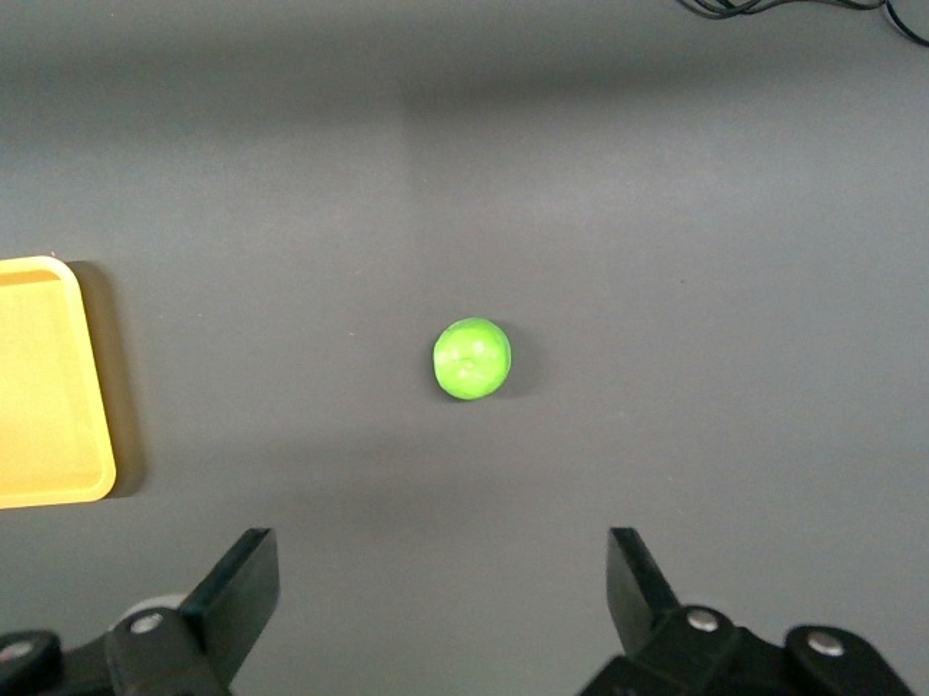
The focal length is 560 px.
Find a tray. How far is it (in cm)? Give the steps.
Position in the image: (45, 383)
Opposite edges: (58, 260), (58, 503)
Apparent span = 503 - 260 = 243 px
Real span ~ 26.7 cm
Depth = focal length * real span / apparent span = 560 * 26.7 / 243 = 61.5 cm
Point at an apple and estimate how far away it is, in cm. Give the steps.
Position in the image: (472, 358)
Opposite edges: (472, 318), (472, 399)
Apparent span = 399 - 318 = 81 px
Real span ~ 7.6 cm
Depth = focal length * real span / apparent span = 560 * 7.6 / 81 = 52.5 cm
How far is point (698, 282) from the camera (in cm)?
55.7
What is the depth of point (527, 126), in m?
0.546
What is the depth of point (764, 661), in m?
0.099
